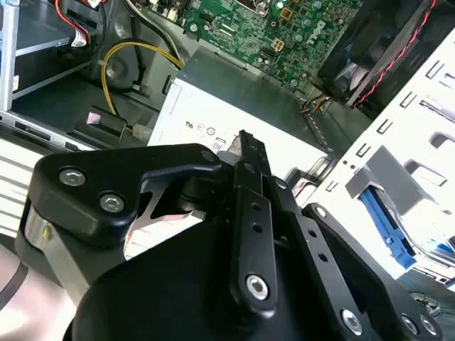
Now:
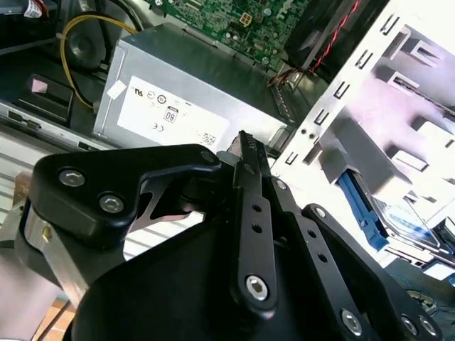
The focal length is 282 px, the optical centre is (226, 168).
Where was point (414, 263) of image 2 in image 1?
[438, 280]
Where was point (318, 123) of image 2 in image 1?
[360, 155]
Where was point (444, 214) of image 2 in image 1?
out of view
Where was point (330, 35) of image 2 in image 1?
[375, 76]
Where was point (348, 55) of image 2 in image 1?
[392, 94]
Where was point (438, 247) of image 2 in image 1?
out of view
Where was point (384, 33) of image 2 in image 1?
[430, 77]
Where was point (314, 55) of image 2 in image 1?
[359, 93]
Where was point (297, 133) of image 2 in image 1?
[339, 163]
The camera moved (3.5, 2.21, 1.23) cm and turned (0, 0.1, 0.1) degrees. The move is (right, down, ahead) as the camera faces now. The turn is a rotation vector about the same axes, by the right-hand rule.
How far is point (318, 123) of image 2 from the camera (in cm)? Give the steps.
In image 1: (360, 155)
Lens distortion: small
Without the rotation = (360, 155) rotated by (0, -0.1, -0.1) degrees = (359, 155)
Shift in x = 359 − 318 = 41 px
Pixels from centre = 359 − 226 = 133 px
Depth = (focal length × move right − pixels from centre × move ahead) ÷ shift = (282 × 3.5 − 133 × 1.23) ÷ 41 = (987 − 163.59) ÷ 41 = 823.41 ÷ 41 = 20.1 cm
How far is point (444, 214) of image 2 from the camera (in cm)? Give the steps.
In image 1: out of view, so can't triangulate
Depth ≈ 45.3 cm
